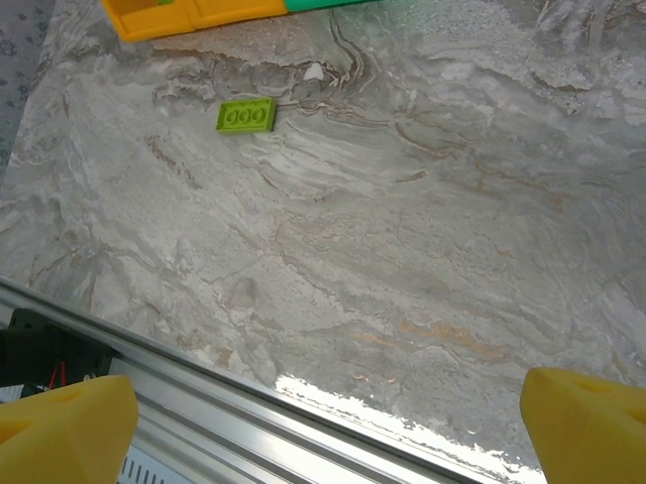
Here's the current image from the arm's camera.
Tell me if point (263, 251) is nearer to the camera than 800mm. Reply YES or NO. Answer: YES
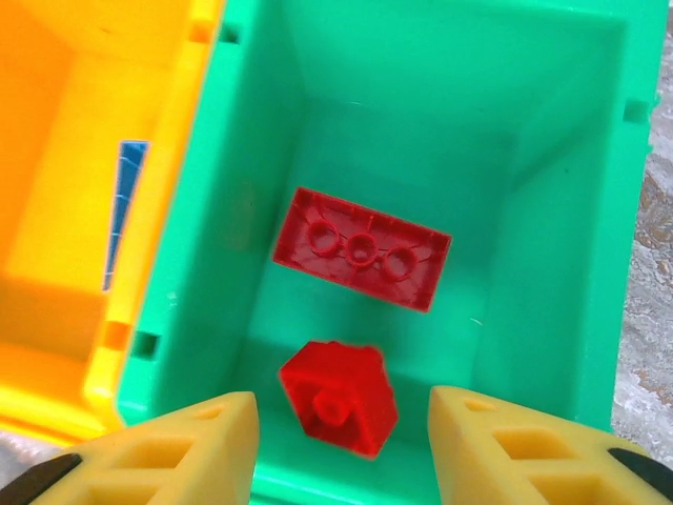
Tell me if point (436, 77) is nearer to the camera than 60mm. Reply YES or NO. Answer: NO
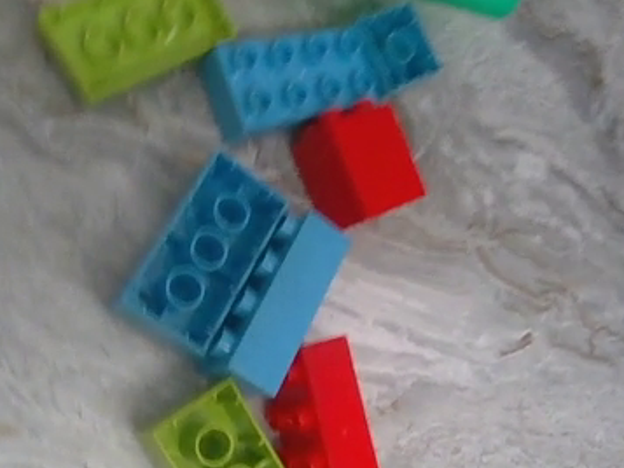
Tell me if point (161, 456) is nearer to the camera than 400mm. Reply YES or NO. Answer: YES
